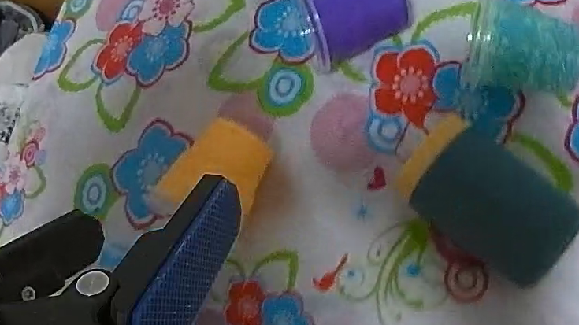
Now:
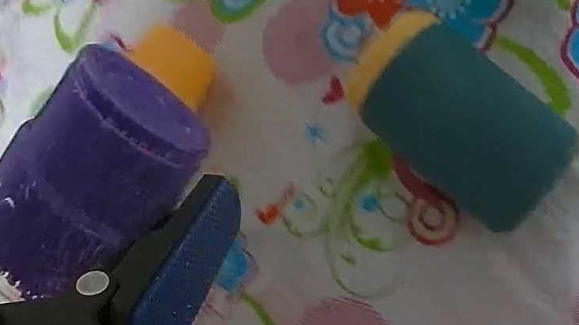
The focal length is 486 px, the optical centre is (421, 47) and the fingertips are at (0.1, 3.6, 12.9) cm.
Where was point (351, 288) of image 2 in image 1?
out of view
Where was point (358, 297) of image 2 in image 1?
out of view
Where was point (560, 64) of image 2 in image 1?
[564, 153]
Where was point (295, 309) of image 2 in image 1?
out of view
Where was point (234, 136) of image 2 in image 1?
[289, 215]
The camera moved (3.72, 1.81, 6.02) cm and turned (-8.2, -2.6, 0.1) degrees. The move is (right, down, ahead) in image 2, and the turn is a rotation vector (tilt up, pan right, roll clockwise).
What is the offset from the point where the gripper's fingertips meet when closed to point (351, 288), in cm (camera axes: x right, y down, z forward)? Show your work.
Match in image 1: out of view, so can't triangulate
Depth by eye ≈ 24.0 cm
Right of the camera ≈ -3.8 cm
Down from the camera ≈ 13.1 cm
From the fingertips = (right, down, depth) − fingertips = (-3.8, 13.1, 24.0) − (0.1, 3.6, 12.9) = (-3.9, 9.5, 11.1) cm
Between the fingers? no
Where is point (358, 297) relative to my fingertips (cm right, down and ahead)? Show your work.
Match in image 1: out of view, so can't triangulate
Depth by eye ≈ 23.7 cm
Right of the camera ≈ -3.4 cm
Down from the camera ≈ 13.6 cm
From the fingertips = (right, down, depth) − fingertips = (-3.4, 13.6, 23.7) − (0.1, 3.6, 12.9) = (-3.5, 10.0, 10.8) cm
Between the fingers? no
